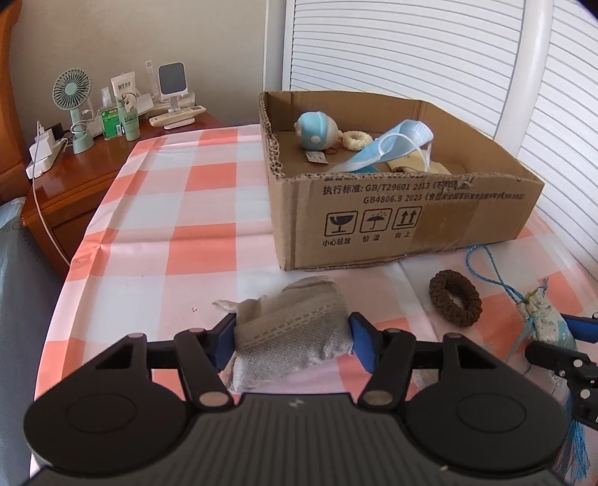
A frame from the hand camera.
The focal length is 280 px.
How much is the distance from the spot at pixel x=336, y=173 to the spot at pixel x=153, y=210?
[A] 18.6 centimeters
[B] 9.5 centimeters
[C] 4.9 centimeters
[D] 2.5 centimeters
A
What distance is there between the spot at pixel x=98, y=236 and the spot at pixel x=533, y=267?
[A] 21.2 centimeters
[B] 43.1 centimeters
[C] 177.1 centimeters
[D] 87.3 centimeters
B
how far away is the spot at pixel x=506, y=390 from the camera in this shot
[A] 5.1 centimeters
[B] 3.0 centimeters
A
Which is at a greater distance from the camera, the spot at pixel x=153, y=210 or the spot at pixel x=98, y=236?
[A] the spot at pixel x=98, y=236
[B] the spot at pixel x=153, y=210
B
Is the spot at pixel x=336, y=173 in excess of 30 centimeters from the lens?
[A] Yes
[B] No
B
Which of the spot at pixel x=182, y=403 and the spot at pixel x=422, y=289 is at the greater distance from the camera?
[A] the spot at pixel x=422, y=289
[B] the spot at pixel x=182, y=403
A
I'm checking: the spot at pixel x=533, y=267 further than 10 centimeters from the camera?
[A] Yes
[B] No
A
